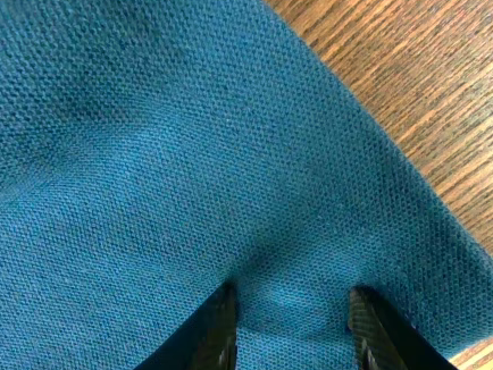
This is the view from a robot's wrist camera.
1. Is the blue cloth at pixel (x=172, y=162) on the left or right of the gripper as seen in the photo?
Left
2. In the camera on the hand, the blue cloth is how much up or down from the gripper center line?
Up 4cm
